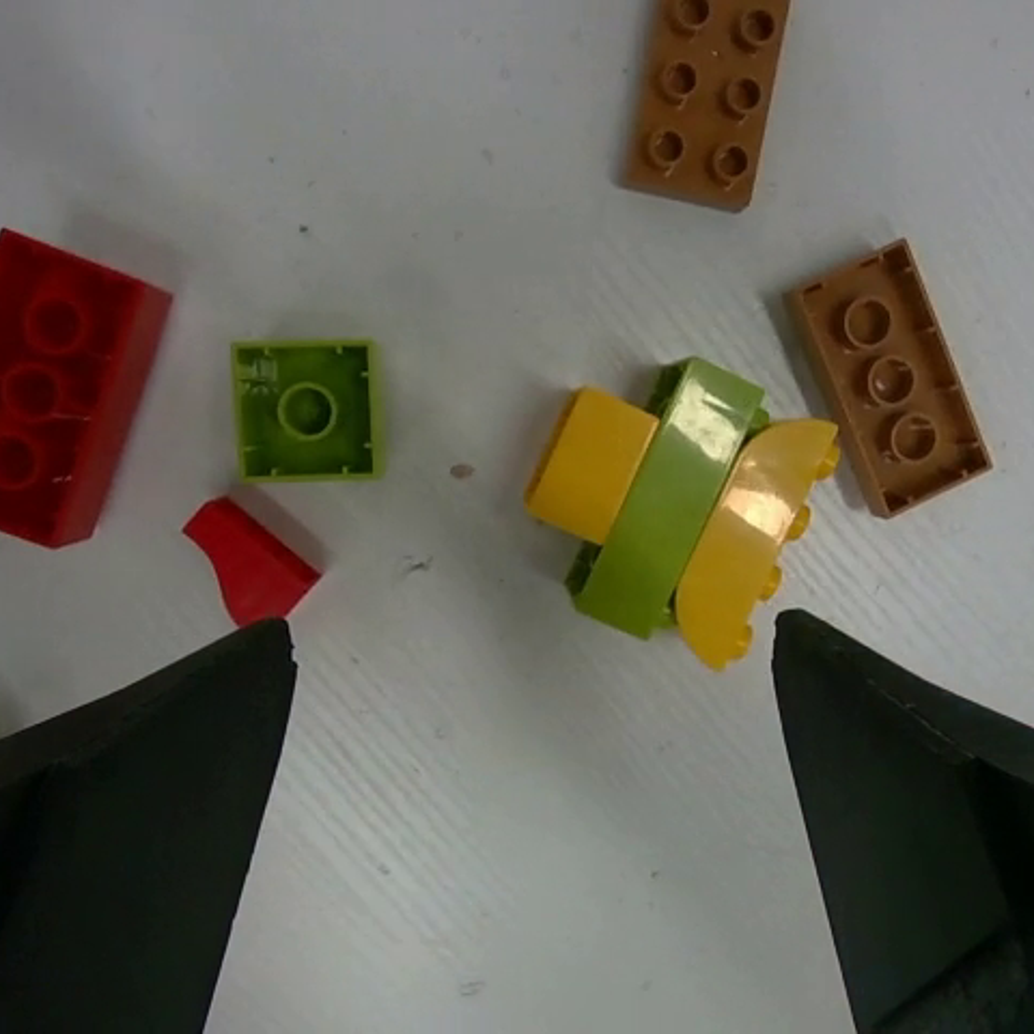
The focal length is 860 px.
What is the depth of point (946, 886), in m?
0.082
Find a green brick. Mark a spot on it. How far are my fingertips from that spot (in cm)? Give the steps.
Where the fingertips would meet: pixel (532, 633), depth ≈ 14.9 cm
Green brick: pixel (302, 393), depth ≈ 19.4 cm
Forward = object depth - fingertip depth = 19.4 - 14.9 = 4.5 cm
Right of the fingertips ≈ -5.4 cm
Down from the fingertips ≈ -4.9 cm
Distance = sqrt(forward^2 + right^2 + down^2) = sqrt(4.5^2 + (-5.4)^2 + (-4.9)^2) = 8.6 cm
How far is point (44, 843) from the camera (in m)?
0.078
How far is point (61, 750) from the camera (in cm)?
8.8
